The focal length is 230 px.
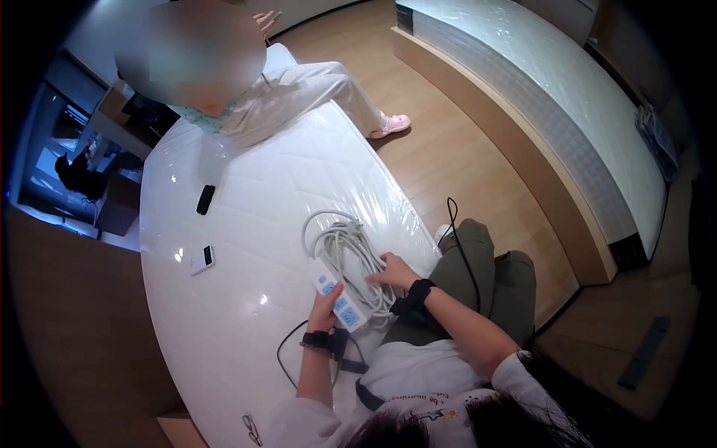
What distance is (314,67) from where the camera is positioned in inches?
28.03

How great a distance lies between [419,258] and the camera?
1.712 ft

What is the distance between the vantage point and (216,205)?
681mm

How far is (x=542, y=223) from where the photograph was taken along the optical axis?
0.843 meters

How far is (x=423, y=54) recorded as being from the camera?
1.037 m

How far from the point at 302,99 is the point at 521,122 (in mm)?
964

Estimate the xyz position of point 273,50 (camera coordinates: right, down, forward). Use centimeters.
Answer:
(-47.2, -103.4, 92.4)

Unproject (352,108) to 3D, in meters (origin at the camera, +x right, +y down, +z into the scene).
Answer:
(-0.019, -0.481, 0.793)

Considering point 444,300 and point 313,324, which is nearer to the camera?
point 444,300

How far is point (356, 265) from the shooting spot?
0.530 metres

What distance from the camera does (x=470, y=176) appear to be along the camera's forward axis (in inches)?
41.21

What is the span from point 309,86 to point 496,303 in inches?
33.16

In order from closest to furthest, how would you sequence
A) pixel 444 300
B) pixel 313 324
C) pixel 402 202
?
1. pixel 444 300
2. pixel 313 324
3. pixel 402 202

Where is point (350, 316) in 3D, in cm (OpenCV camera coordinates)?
(-1.4, 17.2, 45.1)

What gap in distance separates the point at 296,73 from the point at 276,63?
333 millimetres

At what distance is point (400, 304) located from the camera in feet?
1.355

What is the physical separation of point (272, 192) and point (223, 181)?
0.240 metres

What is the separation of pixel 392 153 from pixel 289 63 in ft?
2.264

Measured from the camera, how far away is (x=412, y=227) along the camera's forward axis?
1.775 ft

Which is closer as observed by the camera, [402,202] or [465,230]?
[465,230]

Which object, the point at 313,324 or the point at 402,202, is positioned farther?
the point at 402,202

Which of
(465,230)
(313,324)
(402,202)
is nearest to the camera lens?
(313,324)

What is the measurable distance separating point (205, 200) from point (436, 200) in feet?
3.323
